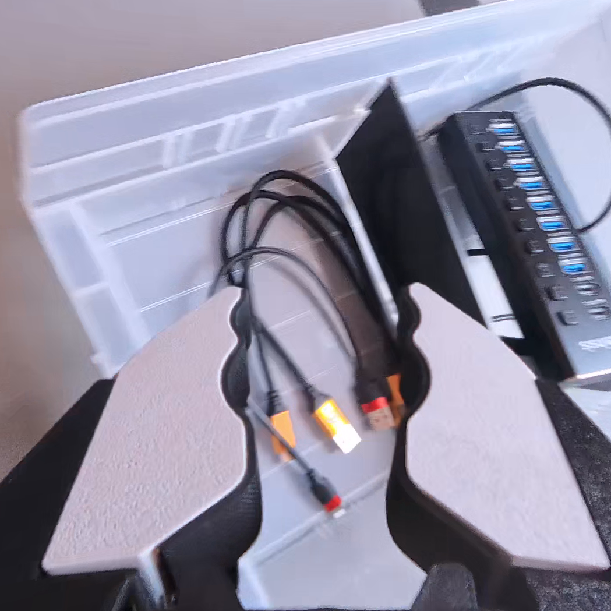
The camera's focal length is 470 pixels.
- less depth (the surface at (372, 237) vs the surface at (187, 534)): the surface at (187, 534)
- range the surface at (205, 599) to the surface at (372, 237): 23 centimeters
- the surface at (159, 46) distance from viewpoint: 25 centimeters
- distance from camera to the surface at (258, 214): 26 centimeters
